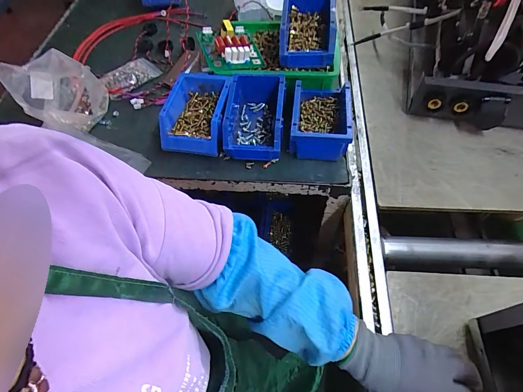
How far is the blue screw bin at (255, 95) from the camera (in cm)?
56.9
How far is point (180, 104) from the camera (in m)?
0.545
